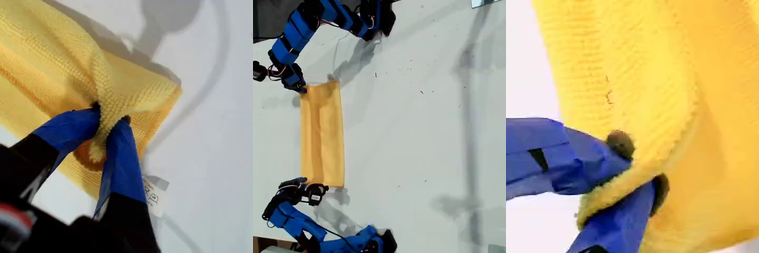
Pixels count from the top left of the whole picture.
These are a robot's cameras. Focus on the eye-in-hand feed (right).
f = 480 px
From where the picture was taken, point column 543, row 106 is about 10.6 in away.
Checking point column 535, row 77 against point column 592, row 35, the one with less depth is point column 592, row 35.
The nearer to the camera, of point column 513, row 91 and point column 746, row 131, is point column 746, row 131.
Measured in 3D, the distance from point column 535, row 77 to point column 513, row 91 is 0.8 in.
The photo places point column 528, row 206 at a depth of 11.3 in.
